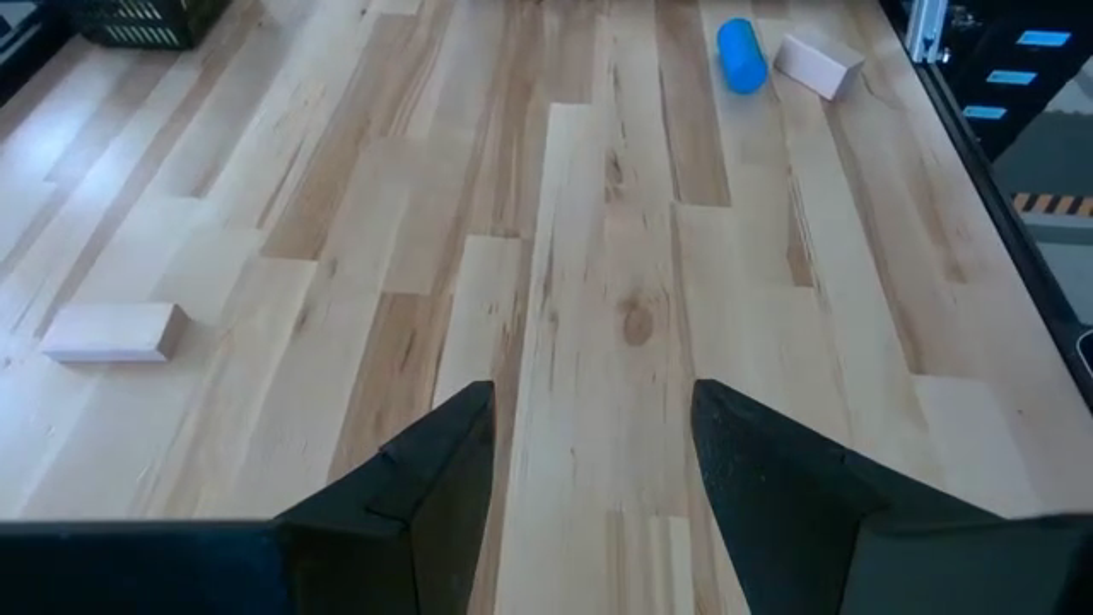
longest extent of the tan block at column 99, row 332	3 in
